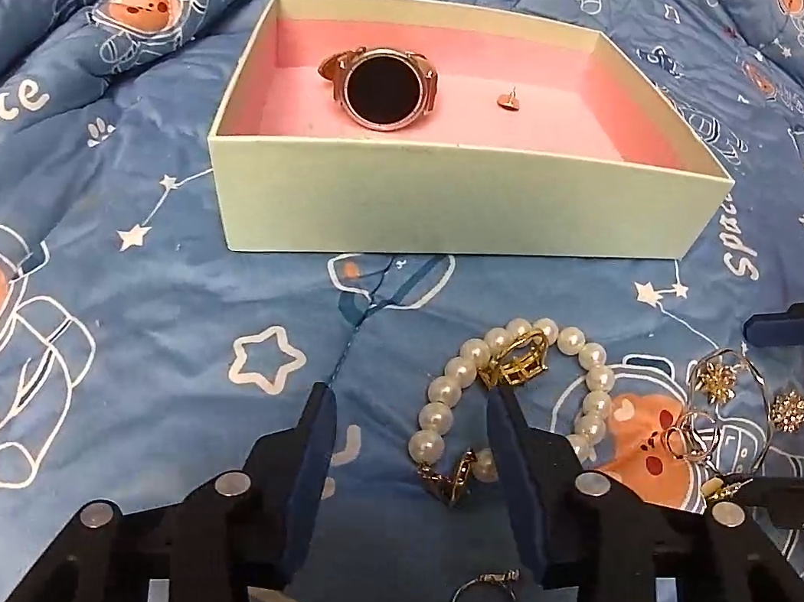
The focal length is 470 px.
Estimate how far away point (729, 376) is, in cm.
15.5
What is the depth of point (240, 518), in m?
0.07
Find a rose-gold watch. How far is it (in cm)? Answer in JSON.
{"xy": [387, 87], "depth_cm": 20.6}
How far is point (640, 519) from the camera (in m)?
0.06
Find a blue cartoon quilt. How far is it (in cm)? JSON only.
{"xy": [34, 329], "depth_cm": 11.5}
